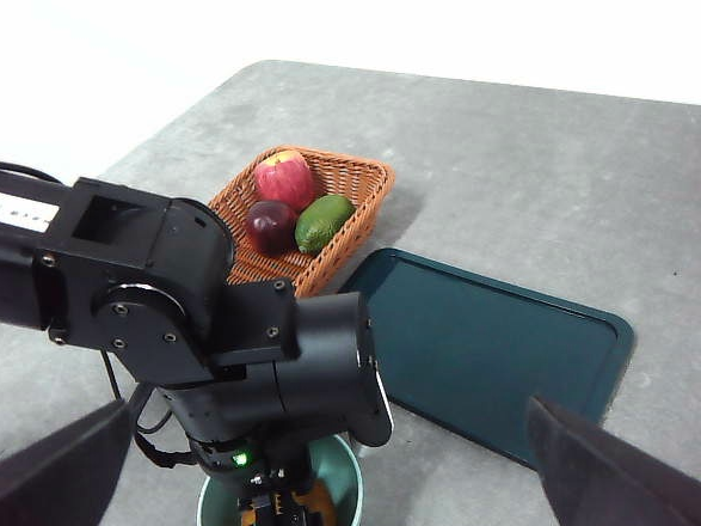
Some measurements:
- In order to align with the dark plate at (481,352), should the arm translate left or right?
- From what I can see, right.
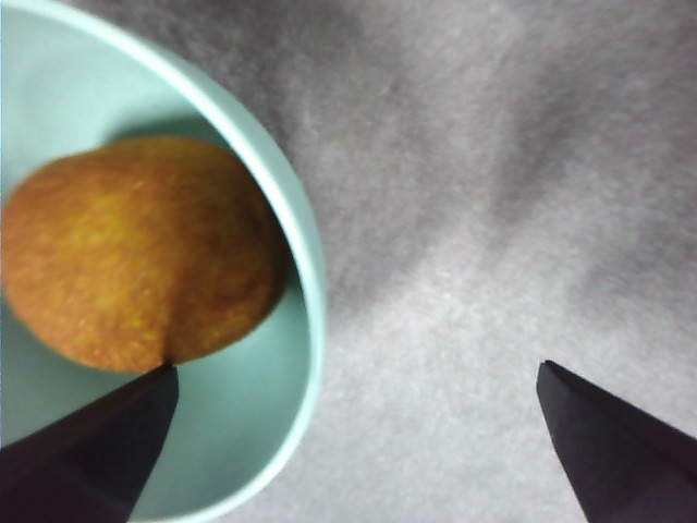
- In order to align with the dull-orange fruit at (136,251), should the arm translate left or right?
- From what I can see, left.
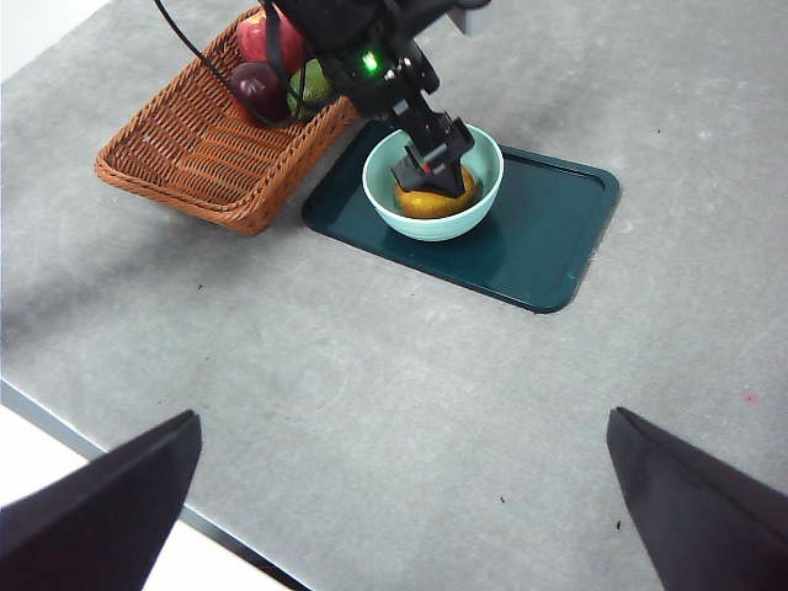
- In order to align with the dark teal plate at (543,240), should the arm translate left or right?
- From what I can see, right.
